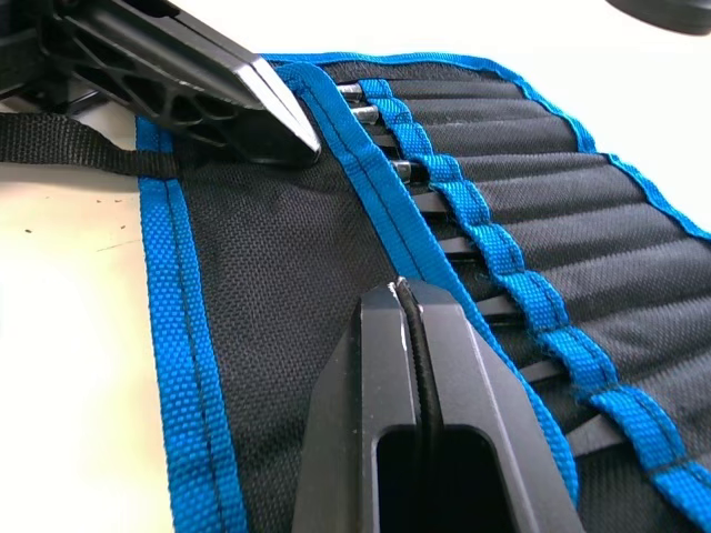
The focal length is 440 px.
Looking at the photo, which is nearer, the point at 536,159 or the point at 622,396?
the point at 622,396

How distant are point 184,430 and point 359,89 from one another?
13.7cm

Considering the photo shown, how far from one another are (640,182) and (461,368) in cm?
13.6

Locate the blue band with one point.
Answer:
(443, 170)

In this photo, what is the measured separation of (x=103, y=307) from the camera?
0.103 metres

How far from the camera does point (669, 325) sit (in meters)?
0.112

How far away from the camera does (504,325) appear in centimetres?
10.7

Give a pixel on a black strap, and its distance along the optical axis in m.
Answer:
(66, 144), 0.118 m

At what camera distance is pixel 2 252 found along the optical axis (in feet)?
0.355

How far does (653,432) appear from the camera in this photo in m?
0.086

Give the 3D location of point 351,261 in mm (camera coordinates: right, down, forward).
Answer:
(-1, -1, 116)

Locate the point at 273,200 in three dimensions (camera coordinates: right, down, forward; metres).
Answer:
(-0.024, -0.018, 0.124)

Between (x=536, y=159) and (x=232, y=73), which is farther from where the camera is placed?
(x=536, y=159)

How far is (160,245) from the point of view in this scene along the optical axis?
0.352 ft

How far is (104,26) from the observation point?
11.0 centimetres

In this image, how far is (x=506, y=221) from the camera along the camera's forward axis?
130 millimetres

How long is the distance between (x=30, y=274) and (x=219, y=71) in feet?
0.231

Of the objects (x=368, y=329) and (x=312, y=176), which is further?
(x=312, y=176)

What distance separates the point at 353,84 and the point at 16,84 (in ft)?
0.356
